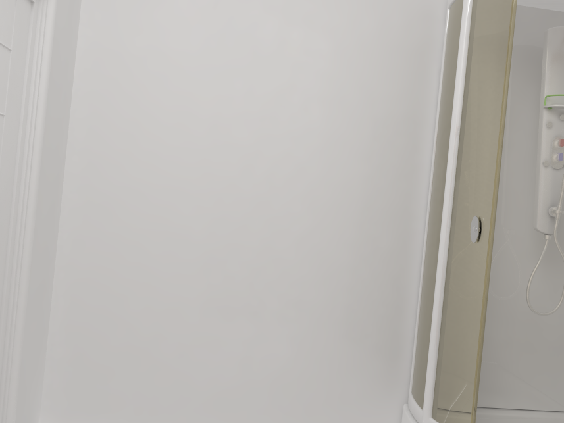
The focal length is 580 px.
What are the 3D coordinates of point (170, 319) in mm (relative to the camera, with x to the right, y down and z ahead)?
(-514, 496, 2720)

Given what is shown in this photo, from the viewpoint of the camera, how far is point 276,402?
2781mm

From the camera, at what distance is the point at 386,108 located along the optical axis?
2.78 m

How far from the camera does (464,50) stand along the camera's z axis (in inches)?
95.6

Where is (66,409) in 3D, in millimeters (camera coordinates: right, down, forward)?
(-969, 892, 2691)

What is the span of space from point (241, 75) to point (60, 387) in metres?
1.63

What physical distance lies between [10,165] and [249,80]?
1.15m

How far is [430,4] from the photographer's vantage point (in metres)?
2.78

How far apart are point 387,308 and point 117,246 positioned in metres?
1.30

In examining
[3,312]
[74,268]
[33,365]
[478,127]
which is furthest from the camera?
[74,268]

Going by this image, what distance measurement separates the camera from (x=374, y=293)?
9.21 feet

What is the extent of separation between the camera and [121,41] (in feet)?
8.71

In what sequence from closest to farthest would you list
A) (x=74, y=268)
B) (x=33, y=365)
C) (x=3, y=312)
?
1. (x=3, y=312)
2. (x=33, y=365)
3. (x=74, y=268)

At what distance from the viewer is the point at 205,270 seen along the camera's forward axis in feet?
8.95

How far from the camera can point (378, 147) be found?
110 inches

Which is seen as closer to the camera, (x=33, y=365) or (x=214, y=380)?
(x=33, y=365)

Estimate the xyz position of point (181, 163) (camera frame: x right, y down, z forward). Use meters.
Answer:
(-0.46, -0.22, 2.70)

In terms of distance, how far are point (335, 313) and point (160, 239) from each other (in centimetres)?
89

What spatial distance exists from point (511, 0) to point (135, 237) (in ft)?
6.17

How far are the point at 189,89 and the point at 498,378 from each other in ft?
6.70

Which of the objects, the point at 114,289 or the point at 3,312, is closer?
the point at 3,312

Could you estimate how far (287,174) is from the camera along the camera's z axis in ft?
9.01

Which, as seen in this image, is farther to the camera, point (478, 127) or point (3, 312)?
point (478, 127)
